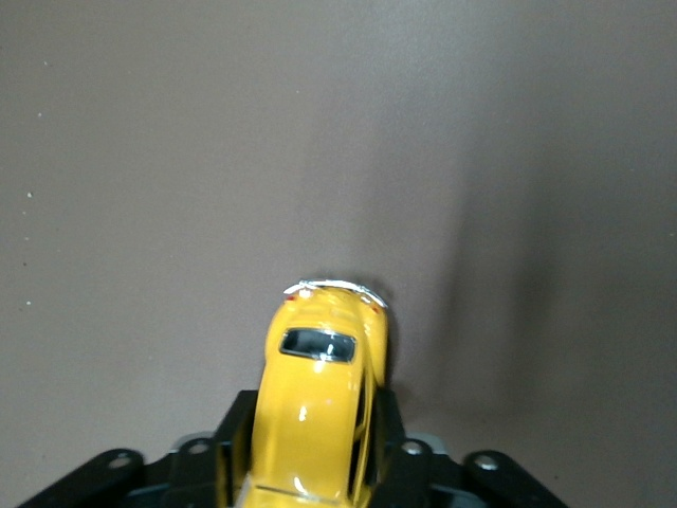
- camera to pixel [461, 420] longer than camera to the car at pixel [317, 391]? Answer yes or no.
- Yes
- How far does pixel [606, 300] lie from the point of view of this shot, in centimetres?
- Looks like 15.6 centimetres.
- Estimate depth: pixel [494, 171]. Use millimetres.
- It's about 170 millimetres away.
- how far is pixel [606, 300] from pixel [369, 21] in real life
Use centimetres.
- roughly 15.7 centimetres
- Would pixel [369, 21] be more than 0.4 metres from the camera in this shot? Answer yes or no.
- No
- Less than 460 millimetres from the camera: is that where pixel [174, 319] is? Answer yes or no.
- Yes
